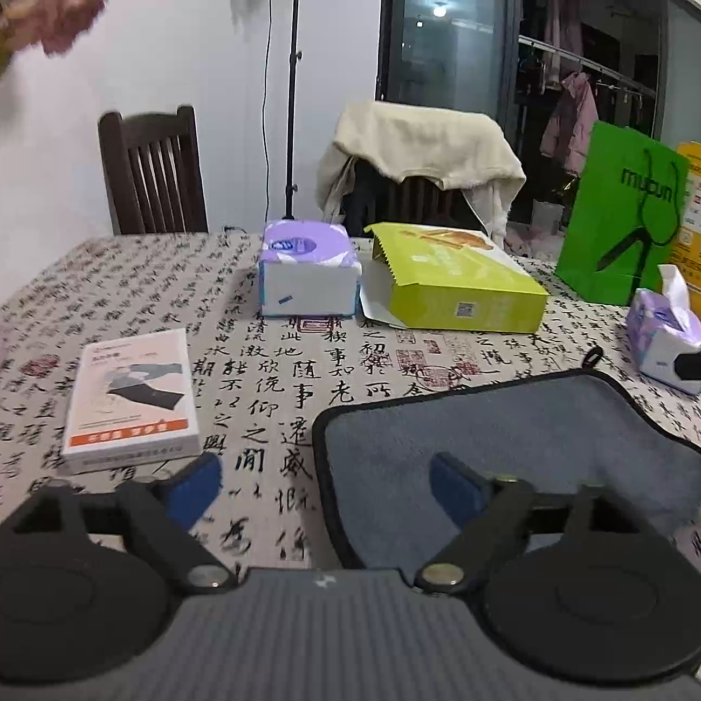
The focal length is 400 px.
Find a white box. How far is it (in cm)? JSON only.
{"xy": [132, 399], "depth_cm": 26.2}
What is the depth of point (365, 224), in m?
1.302
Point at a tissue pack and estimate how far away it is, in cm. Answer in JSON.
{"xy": [308, 275], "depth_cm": 37.9}
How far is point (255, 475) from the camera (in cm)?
24.6
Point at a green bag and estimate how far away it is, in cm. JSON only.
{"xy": [620, 216], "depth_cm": 43.7}
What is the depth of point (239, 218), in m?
1.511
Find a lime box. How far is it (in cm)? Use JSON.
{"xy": [453, 281], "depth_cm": 38.3}
